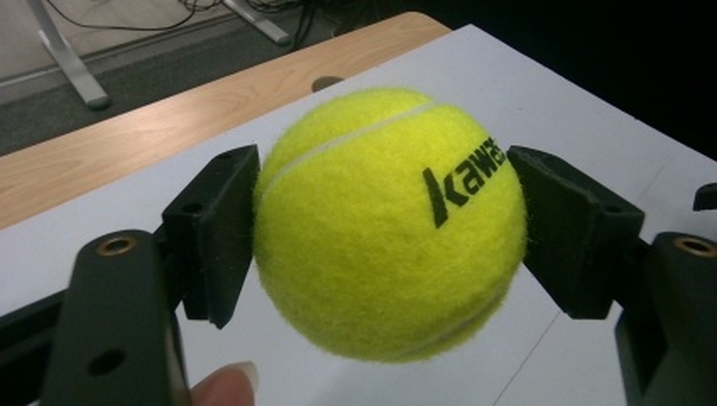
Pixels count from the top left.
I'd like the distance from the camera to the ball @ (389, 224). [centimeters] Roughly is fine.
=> It's roughly 8 cm from the lens.
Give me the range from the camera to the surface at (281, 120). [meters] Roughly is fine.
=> That's 0.36 m.
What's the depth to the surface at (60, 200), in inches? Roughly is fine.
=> It's about 12 in away.
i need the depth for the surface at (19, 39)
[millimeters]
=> Roughly 1482 mm.
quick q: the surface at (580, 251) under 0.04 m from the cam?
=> nope
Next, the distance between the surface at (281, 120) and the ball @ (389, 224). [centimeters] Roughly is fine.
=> ~31 cm
